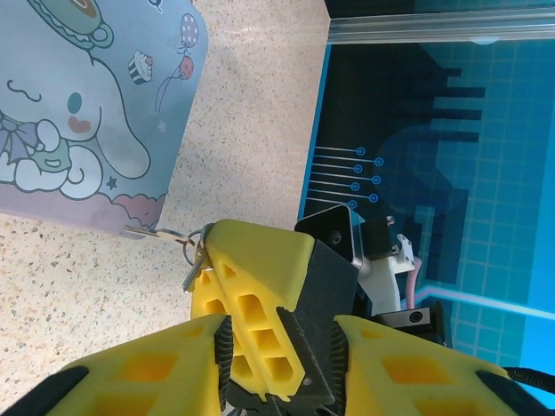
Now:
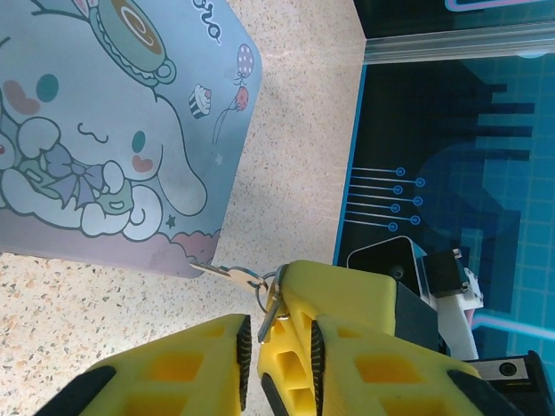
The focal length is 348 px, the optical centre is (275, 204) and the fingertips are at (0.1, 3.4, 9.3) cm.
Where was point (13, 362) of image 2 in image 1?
out of view
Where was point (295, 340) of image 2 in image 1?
[219, 289]
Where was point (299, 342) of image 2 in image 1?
[222, 290]
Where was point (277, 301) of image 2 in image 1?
[202, 256]
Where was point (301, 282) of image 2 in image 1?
[225, 238]
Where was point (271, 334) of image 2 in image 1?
[197, 285]
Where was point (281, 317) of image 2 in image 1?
[206, 269]
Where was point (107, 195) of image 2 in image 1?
[42, 152]
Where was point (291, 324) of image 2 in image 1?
[215, 275]
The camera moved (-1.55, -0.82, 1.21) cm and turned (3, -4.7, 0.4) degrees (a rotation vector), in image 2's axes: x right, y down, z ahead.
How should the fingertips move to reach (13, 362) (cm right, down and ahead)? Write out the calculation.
In image 1: out of view, so can't triangulate
Depth ≈ 16.6 cm
Right of the camera ≈ -12.7 cm
Down from the camera ≈ 7.6 cm
Offset = (right, down, depth) - fingertips = (-12.7, 7.6, 16.6) - (0.1, 3.4, 9.3) = (-12.8, 4.2, 7.3) cm
Between the fingers? no
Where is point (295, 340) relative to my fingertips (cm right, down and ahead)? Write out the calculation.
In image 1: (219, 289)
Lens distortion: small
With the camera's turn undone = (219, 289) rotated by (-3, 4.7, -0.4) degrees = (248, 308)
Parallax in x = 248 - 295 = -47 px
Pixels from centre = 248 - 275 = -27 px
Depth = (focal length * move right - pixels from centre * move ahead) / parallax = (348 * (-1.55) - (-27) * 1.21) / (-47) = (-539.4 - (-32.67)) / (-47) = -506.73 / (-47) = 10.8 cm
Right of the camera = (x - centre x) * depth / focal length = (295 - 275) * 10.8 / 348 = 0.6 cm
Down from the camera = (y - centre y) * depth / focal length = (340 - 204) * 10.8 / 348 = 4.2 cm
Offset = (right, down, depth) - fingertips = (0.6, 4.2, 10.8) - (0.1, 3.4, 9.3) = (0.5, 0.8, 1.5) cm
Between the fingers? maybe
